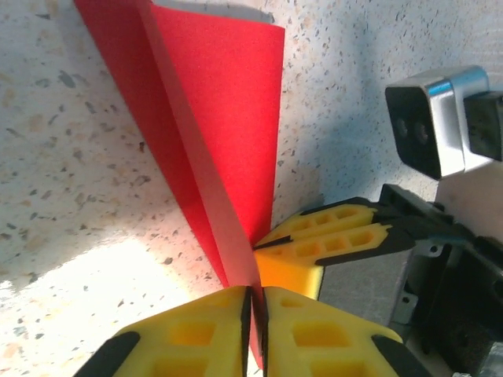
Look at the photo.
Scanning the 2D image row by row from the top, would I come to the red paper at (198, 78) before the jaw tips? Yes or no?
Yes.
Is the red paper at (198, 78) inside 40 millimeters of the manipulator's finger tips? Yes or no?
No.
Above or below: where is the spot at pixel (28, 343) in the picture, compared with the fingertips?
Below.
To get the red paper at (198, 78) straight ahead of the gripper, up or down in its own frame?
Up.
